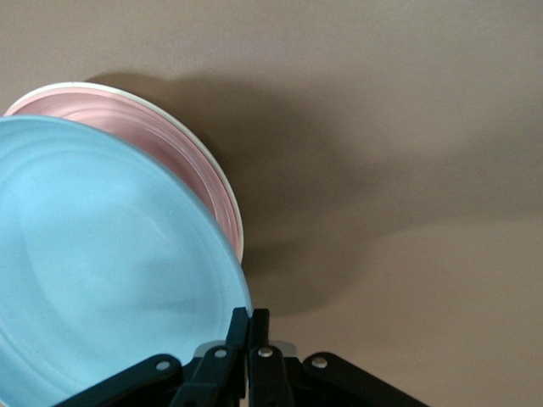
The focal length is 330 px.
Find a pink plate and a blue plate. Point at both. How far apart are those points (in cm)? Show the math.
Pink plate: pixel (169, 140), depth ≈ 20.3 cm
Blue plate: pixel (111, 272), depth ≈ 18.9 cm
Offset across the image ≈ 8.4 cm
Depth offset = 20.3 - 18.9 = 1.4 cm
Distance = sqrt(offset across the image^2 + depth offset^2) = sqrt(8.4^2 + 1.4^2) = 8.5 cm
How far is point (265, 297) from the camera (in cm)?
27.0
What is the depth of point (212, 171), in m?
0.205
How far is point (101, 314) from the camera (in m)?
0.199
